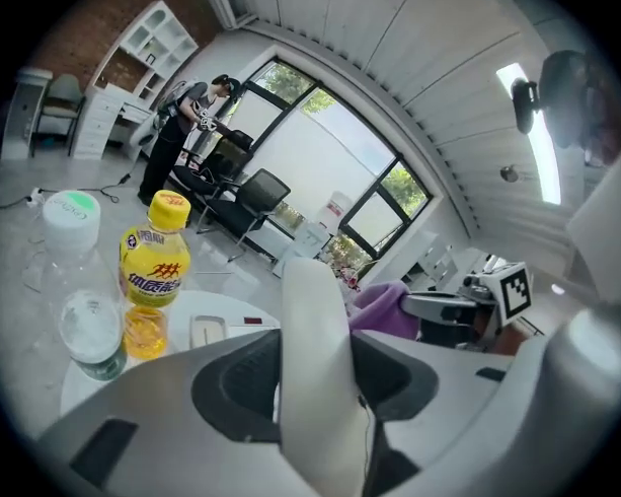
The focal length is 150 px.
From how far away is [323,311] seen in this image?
0.093 meters

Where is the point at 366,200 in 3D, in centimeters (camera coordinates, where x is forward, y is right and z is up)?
(228.4, 87.9, 77.0)

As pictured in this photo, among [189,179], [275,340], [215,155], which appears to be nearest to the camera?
[275,340]

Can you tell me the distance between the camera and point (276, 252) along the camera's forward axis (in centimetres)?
214.2

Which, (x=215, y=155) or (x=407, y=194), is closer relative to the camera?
(x=215, y=155)

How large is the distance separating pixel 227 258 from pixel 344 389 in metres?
1.755

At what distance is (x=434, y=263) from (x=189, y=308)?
102.45 inches

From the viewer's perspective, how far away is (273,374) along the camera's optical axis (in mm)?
73

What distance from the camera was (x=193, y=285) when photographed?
0.997 m

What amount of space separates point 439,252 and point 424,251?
0.291m

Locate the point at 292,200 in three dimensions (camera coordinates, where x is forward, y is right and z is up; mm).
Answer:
(2309, -284, 749)

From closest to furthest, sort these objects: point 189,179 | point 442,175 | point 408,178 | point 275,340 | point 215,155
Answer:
point 275,340 → point 189,179 → point 215,155 → point 442,175 → point 408,178

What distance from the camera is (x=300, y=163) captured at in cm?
214.7

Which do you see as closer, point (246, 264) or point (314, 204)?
point (246, 264)

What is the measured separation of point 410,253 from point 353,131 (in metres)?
2.075

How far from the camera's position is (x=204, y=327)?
190 mm

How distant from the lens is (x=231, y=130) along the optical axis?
1922 mm

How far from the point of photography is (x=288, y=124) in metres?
1.950

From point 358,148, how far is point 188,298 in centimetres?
268.4

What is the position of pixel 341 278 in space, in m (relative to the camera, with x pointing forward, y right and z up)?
(2.288, 0.484, -0.461)

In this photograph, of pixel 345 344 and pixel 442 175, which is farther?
pixel 442 175

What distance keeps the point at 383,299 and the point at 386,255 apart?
2543 millimetres

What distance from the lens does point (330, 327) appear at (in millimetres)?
86
